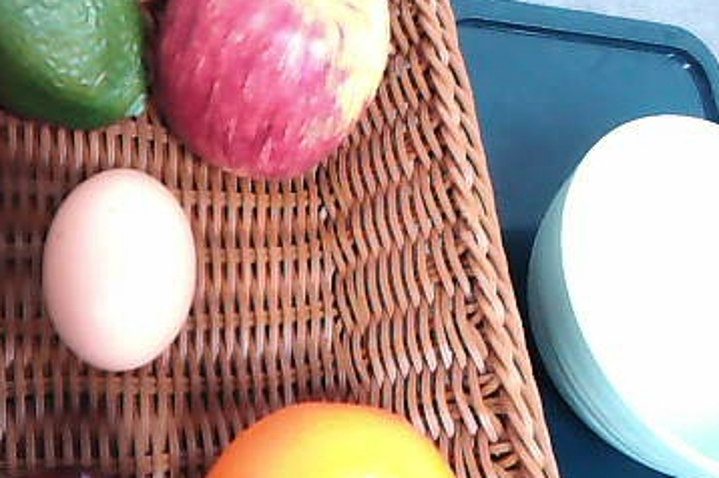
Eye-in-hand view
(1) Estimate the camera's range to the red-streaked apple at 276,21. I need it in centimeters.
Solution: Its depth is about 25.8 cm.
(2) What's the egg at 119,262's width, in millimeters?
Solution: 42 mm wide.
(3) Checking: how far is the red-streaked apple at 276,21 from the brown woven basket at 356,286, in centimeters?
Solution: Looks like 9.6 cm.
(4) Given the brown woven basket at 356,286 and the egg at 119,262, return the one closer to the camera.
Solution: The egg is the nearer one.
